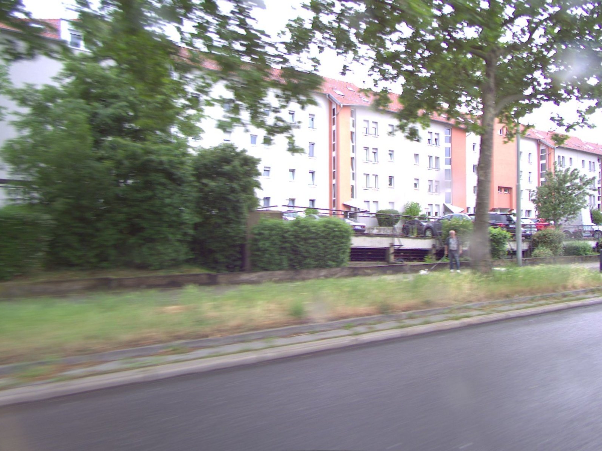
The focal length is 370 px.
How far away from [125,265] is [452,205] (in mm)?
38801

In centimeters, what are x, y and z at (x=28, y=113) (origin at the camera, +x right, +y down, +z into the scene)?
(-845, -335, 1214)

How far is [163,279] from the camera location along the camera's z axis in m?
10.3

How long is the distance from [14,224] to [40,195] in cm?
106

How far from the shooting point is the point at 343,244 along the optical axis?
514 inches

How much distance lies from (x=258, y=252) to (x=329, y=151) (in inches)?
1046

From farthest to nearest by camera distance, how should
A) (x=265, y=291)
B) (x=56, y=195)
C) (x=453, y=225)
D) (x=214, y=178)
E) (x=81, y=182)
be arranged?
1. (x=453, y=225)
2. (x=214, y=178)
3. (x=81, y=182)
4. (x=56, y=195)
5. (x=265, y=291)

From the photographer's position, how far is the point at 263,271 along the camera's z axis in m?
11.7

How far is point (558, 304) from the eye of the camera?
6951 millimetres

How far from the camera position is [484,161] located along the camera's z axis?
8.56 meters

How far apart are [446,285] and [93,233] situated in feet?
29.7

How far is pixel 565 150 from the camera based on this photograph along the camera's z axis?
180ft

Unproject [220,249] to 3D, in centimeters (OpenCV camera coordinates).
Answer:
(-265, 78, 1243)

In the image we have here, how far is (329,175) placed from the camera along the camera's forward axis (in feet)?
121

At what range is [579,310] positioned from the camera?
6.59 meters

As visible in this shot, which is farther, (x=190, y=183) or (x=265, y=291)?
(x=190, y=183)

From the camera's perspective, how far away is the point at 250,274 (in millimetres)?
11423

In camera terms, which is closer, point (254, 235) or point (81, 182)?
point (81, 182)

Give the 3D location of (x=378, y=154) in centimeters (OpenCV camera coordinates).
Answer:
(816, -720, 3846)

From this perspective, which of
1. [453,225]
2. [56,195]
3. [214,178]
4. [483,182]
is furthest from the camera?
[453,225]

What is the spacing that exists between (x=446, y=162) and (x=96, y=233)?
40528 mm

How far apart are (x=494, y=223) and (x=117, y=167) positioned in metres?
16.6

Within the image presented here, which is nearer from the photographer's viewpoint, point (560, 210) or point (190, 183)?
point (190, 183)
